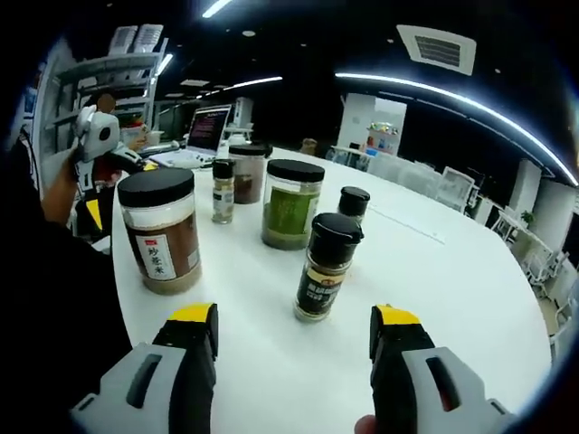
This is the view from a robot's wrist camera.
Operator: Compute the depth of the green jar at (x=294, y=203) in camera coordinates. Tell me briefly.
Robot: Depth: 25.0 cm.
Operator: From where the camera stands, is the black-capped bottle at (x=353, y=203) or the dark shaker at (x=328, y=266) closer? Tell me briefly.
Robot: Closer: the dark shaker
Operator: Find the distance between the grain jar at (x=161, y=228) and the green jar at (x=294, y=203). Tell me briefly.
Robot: Best guess: 16.5 cm.
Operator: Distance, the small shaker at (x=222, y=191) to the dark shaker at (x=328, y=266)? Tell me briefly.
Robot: Approximately 22.7 cm.
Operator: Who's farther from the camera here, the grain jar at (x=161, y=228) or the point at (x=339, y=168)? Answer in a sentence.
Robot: The point at (x=339, y=168) sits farther back.
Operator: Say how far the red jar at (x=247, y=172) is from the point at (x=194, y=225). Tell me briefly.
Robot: Estimated: 24.3 cm.
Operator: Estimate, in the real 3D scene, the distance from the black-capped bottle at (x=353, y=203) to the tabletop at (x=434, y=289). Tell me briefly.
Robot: Somewhere around 20.2 cm.
